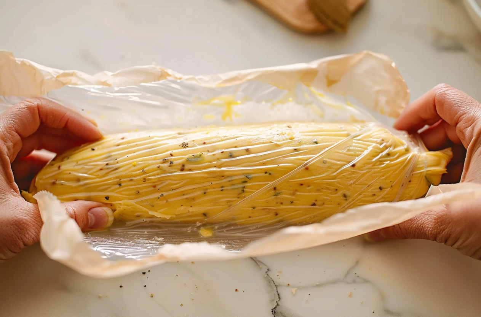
What is the real-world size of the wrapped butter cylinder at its longest?
A. 27.5 centimetres B. 13.8 centimetres

A

The wrapped butter cylinder — how wide is it in reality?
A. 6.3 centimetres B. 16.0 centimetres C. 10.1 centimetres

A

depth from camera for the wrapped butter cylinder
A. 30.8 centimetres B. 14.8 centimetres

A

